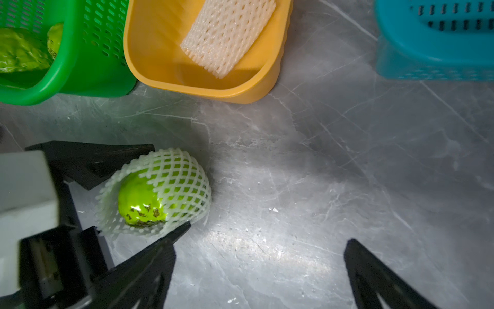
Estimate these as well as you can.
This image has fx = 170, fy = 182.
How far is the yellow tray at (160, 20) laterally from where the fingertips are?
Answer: 11.1 cm left
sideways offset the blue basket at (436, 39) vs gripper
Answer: 8.2 cm right
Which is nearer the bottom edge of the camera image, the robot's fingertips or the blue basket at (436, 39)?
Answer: the robot's fingertips
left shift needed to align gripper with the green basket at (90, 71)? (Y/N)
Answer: Y
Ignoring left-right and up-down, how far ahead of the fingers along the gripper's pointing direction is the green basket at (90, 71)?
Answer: approx. 13.3 cm
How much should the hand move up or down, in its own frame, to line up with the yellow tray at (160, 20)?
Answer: 12.3 cm up
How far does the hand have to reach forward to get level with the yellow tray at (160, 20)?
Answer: approx. 17.6 cm
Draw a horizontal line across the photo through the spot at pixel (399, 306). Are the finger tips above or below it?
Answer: above
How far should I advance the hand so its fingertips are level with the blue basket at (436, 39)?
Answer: approx. 2.9 cm
